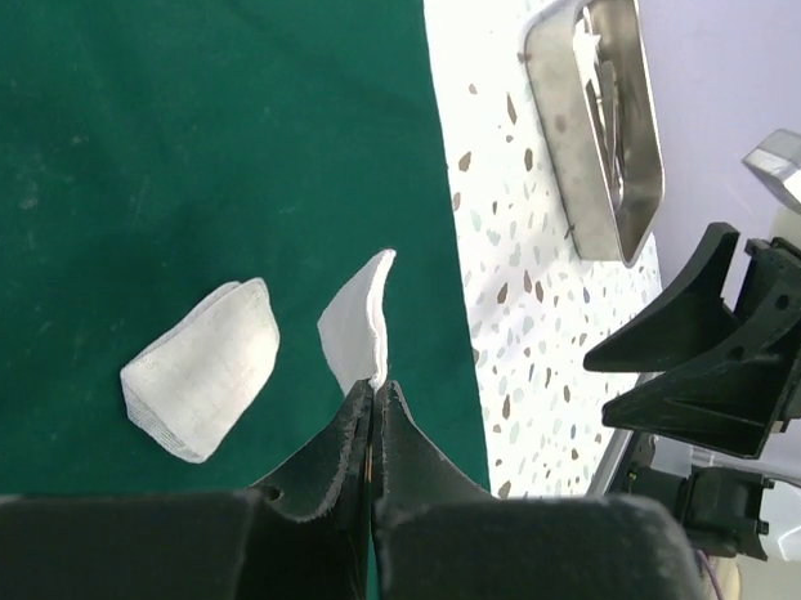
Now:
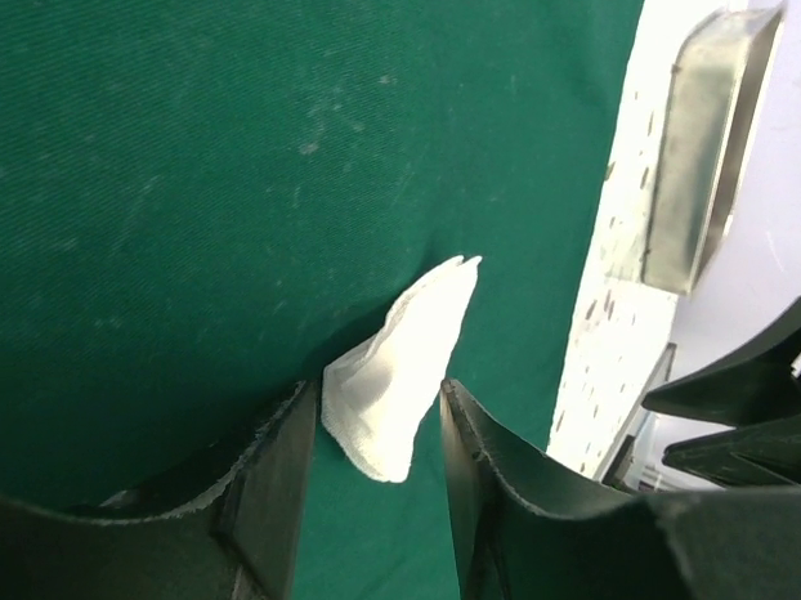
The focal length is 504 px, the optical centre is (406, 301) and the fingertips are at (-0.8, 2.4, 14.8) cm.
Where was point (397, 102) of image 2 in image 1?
[97, 153]
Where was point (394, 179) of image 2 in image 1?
[124, 211]
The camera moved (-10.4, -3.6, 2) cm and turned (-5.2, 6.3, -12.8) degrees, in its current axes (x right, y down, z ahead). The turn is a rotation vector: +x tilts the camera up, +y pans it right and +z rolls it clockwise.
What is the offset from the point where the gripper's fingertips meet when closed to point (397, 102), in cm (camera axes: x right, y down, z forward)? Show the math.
In image 1: (97, 153)
Lens distortion: small
With the camera's turn undone = (97, 153) rotated by (5.2, -6.3, 12.8) degrees = (53, 8)
Shift in x = 53 − 397 = -344 px
Pixels from centre = 53 − 406 = -353 px
Depth = (focal length × move right − pixels from centre × move ahead) / shift = (504 × (-10.4) − (-353) × 2) / (-344) = (-5241.6 − (-706)) / (-344) = -4535.6 / (-344) = 13.2 cm
Right of the camera = (x − centre x) × depth / focal length = (397 − 406) × 13.2 / 504 = -0.2 cm
Down from the camera = (y − centre y) × depth / focal length = (102 − 301) × 13.2 / 504 = -5.2 cm
From the fingertips = (right, down, depth) − fingertips = (-0.2, -5.2, 13.2) − (-0.8, 2.4, 14.8) = (0.6, -7.6, -1.6) cm
Between the fingers? no
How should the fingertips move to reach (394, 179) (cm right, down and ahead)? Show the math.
In image 1: (124, 211)
Lens distortion: small
With the camera's turn undone = (124, 211) rotated by (5.2, -6.3, 12.8) degrees = (73, 82)
Shift in x = 73 − 394 = -321 px
Pixels from centre = 73 − 406 = -333 px
Depth = (focal length × move right − pixels from centre × move ahead) / shift = (504 × (-10.4) − (-333) × 2) / (-321) = (-5241.6 − (-666)) / (-321) = -4575.6 / (-321) = 14.3 cm
Right of the camera = (x − centre x) × depth / focal length = (394 − 406) × 14.3 / 504 = -0.3 cm
Down from the camera = (y − centre y) × depth / focal length = (179 − 301) × 14.3 / 504 = -3.5 cm
From the fingertips = (right, down, depth) − fingertips = (-0.3, -3.5, 14.3) − (-0.8, 2.4, 14.8) = (0.5, -5.9, -0.5) cm
Between the fingers? no
